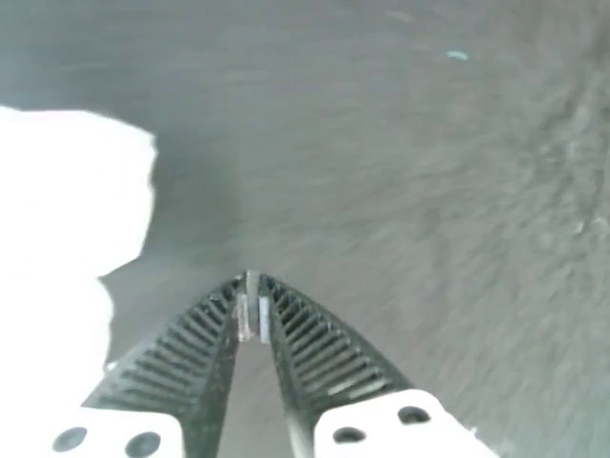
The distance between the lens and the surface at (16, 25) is 12 centimeters.
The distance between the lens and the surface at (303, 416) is 8 centimeters.
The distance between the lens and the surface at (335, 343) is 10 centimeters.
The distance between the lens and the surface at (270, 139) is 17 centimeters.
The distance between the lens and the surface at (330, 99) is 17 centimeters.
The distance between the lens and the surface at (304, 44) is 16 centimeters.
